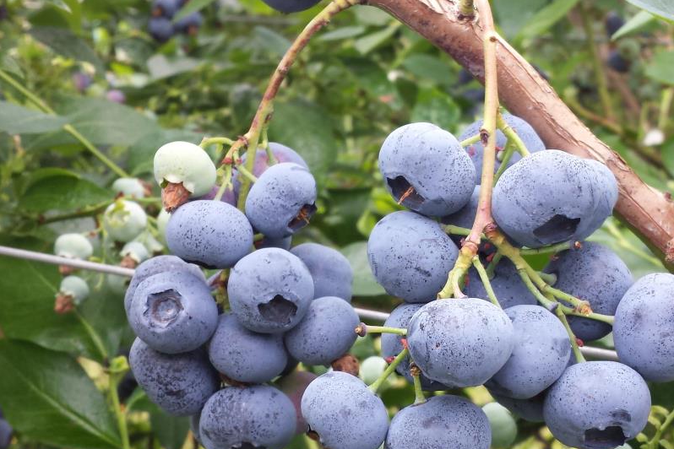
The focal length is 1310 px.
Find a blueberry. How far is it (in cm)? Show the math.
Position in the image: (553, 197)
Edge pixels: (492, 208), (617, 188)
Span in the image = √((617 - 492)² + (208 - 188)²) = 127 px
Physical span ≈ 1.8 cm
Depth = focal length · physical span / span in the image = 1310 · 1.8 / 127 = 18.6 cm
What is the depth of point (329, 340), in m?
0.212
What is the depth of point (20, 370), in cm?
29.5
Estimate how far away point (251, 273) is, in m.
0.203
